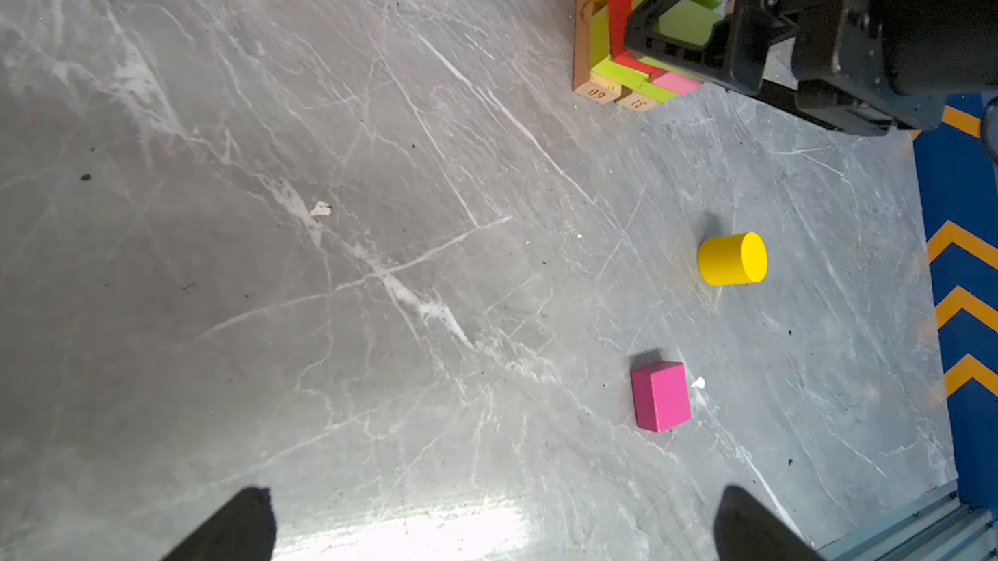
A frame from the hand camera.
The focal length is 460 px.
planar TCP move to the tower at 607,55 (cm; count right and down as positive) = (6.3, -6.5)
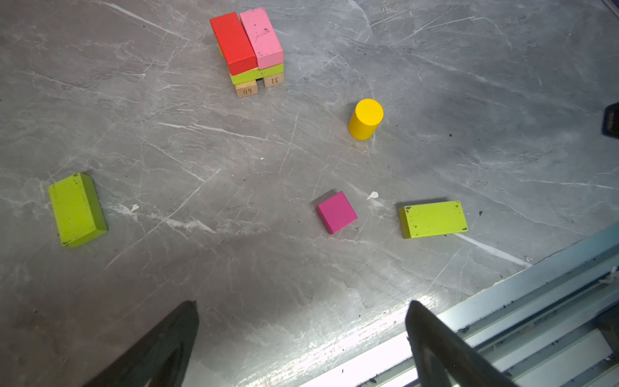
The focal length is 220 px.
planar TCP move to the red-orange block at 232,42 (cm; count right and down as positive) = (-6.8, -11.4)
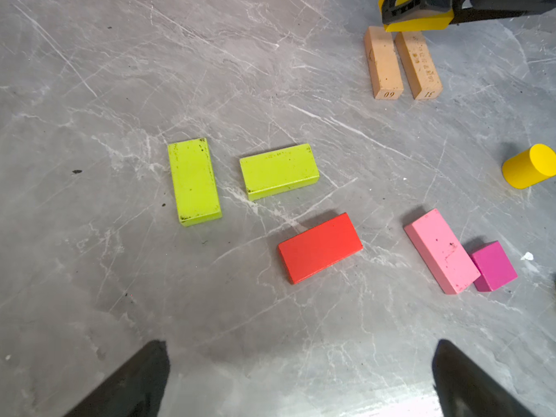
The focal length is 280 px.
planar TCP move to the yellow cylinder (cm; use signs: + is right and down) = (20.8, -0.2)
